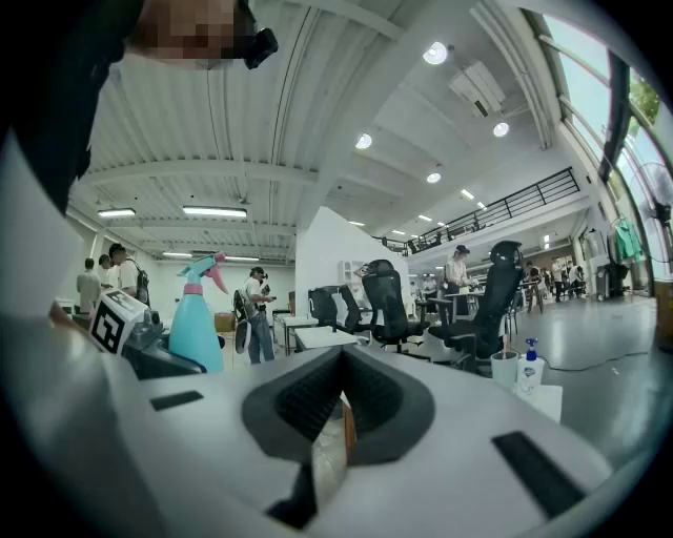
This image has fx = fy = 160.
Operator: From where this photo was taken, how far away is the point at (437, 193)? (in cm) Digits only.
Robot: 569.7
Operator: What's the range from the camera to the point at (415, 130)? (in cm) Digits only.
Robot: 360.1
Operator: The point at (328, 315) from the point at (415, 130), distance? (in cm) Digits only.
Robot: 553.5
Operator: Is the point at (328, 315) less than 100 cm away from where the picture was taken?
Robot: no
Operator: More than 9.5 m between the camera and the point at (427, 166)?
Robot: no
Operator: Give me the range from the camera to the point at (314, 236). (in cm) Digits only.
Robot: 403.7
